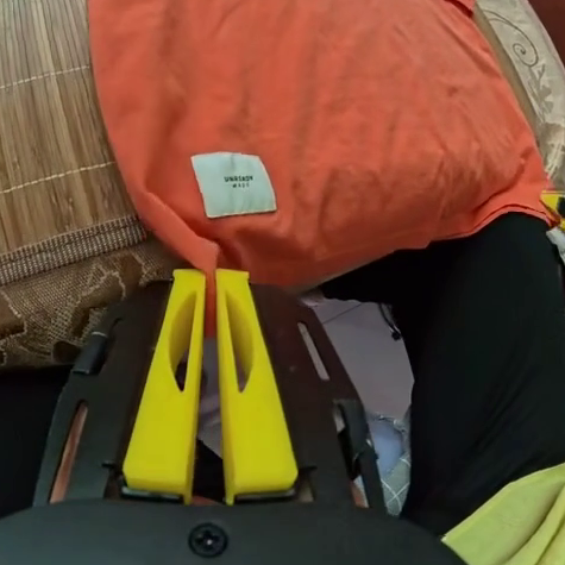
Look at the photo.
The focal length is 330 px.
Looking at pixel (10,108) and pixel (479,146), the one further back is pixel (479,146).
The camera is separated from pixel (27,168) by 14.3 cm.
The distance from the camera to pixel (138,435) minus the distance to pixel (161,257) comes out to -12.4 cm.
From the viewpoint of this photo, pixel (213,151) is 19.8 cm away.
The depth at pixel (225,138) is 20.3 cm.
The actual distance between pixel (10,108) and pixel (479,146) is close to 47.5 cm.
